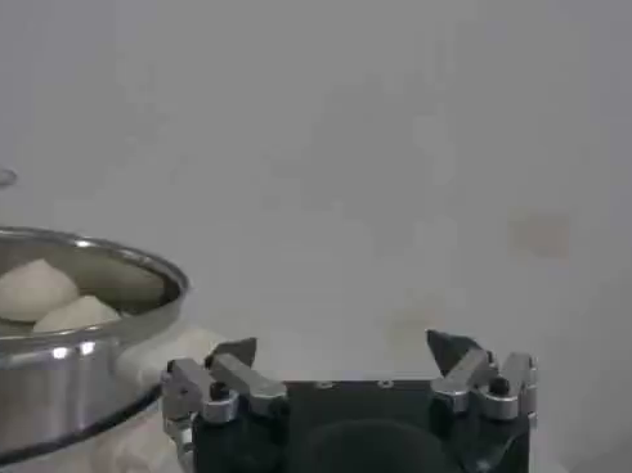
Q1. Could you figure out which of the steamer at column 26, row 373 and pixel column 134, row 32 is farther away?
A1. Pixel column 134, row 32

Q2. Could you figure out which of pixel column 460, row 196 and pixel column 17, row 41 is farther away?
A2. Pixel column 17, row 41

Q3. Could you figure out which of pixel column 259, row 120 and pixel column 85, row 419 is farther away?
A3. Pixel column 259, row 120

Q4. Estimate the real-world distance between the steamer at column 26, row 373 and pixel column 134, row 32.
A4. 58.5 cm

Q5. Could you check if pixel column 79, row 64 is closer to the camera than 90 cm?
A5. Yes

